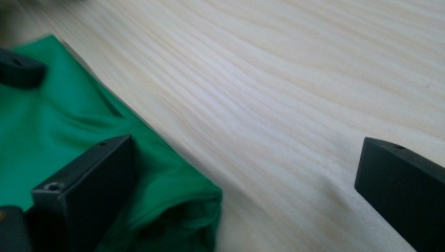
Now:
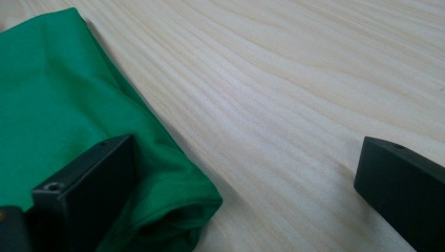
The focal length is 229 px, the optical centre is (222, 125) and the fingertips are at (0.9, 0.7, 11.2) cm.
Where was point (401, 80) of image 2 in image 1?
[392, 78]
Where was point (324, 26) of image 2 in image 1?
[321, 28]
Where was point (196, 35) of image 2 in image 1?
[200, 39]
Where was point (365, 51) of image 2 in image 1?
[359, 52]
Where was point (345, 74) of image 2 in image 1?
[342, 73]
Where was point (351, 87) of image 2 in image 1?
[347, 86]
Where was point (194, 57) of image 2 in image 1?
[199, 60]
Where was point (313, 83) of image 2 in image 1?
[313, 83]
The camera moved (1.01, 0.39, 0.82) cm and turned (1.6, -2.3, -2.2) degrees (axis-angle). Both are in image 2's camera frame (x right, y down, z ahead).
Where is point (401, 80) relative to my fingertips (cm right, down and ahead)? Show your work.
Same point in image 1: (392, 78)
Lens distortion: small
With the camera's turn undone = (392, 78) rotated by (-1.6, 2.3, 2.2) degrees = (407, 90)
Parallax in y = 90 - 80 = 10 px
Pixels from centre = 90 - 125 = -35 px
Depth = (focal length · move down - pixels from centre · move ahead) / parallax = (229 · 0.39 - (-35) · 0.82) / 10 = (89.31 - (-28.7)) / 10 = 118.01 / 10 = 11.8 cm
Right of the camera = (x - centre x) · depth / focal length = (401 - 222) · 11.8 / 229 = 9.2 cm
Down from the camera = (y - centre y) · depth / focal length = (80 - 125) · 11.8 / 229 = -2.3 cm
Offset = (right, down, depth) - fingertips = (9.2, -2.3, 11.8) - (0.9, 0.7, 11.2) = (8.3, -3.0, 0.6) cm
If I closed now, would that point be between the fingertips? no
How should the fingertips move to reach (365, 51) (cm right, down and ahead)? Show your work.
Same point in image 1: (359, 52)
Lens distortion: small, but there's too little parallax to triangulate reliably
Estimated depth ≈ 13.2 cm
Right of the camera ≈ 8.4 cm
Down from the camera ≈ -4.3 cm
Offset = (right, down, depth) - fingertips = (8.4, -4.3, 13.2) - (0.9, 0.7, 11.2) = (7.5, -5.0, 2.0) cm
If I closed now, would that point be between the fingertips? no
